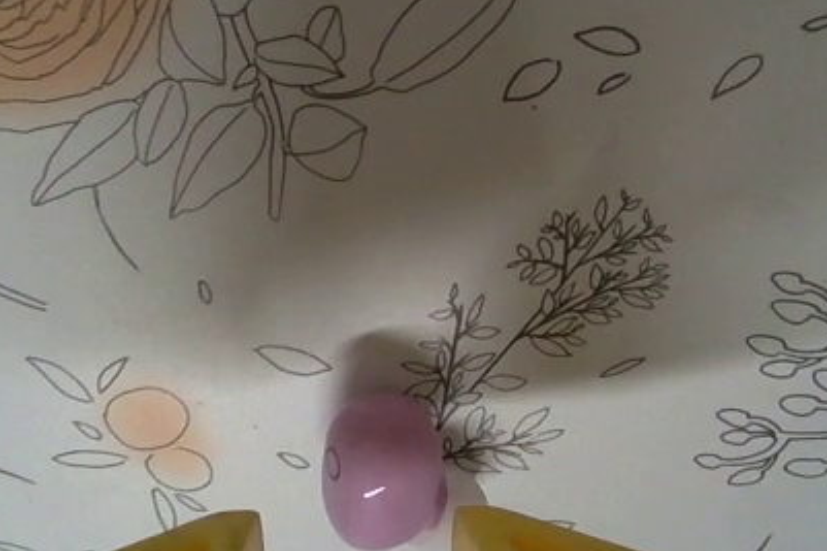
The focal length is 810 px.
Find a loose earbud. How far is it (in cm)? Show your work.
Location: (384, 494)
Edges: (384, 393), (384, 549)
Size in pixels = 549 - 393 = 156 px
True size ≈ 2.0 cm
Distance from the camera = focal length × true size / size in pixels = 810 × 2.0 / 156 = 10.4 cm
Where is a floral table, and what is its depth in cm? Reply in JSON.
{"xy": [673, 261], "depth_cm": 9.5}
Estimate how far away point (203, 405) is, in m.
0.11
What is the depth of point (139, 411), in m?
0.11
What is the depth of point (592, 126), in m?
0.09
